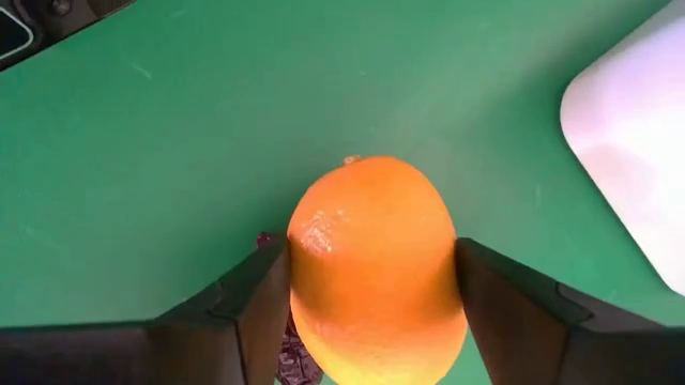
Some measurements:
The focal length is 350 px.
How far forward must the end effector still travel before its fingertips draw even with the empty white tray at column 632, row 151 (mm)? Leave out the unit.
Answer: 43
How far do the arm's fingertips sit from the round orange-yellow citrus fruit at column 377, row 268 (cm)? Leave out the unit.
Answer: 1.9
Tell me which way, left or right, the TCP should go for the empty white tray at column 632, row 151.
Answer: right
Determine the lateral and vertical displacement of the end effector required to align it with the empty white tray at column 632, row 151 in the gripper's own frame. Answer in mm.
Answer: right by 108 and up by 22
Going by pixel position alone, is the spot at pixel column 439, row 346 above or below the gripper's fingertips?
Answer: below
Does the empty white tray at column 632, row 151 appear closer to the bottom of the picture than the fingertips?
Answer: no
